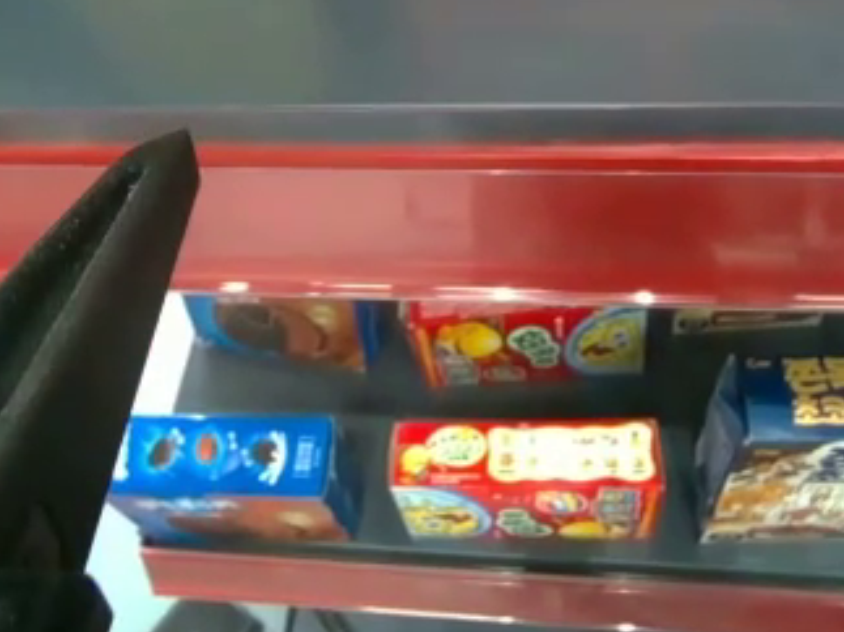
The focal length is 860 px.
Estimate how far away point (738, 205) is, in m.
0.195
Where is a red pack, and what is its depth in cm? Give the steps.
Pixel: (489, 343)
Opposite edges: (414, 344), (644, 344)
Size in pixels = 644 - 414 = 230 px
True size ≈ 14.7 cm
Depth = focal length × true size / size in pixels = 860 × 14.7 / 230 = 55.0 cm
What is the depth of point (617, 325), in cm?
53.7
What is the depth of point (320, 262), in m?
0.212
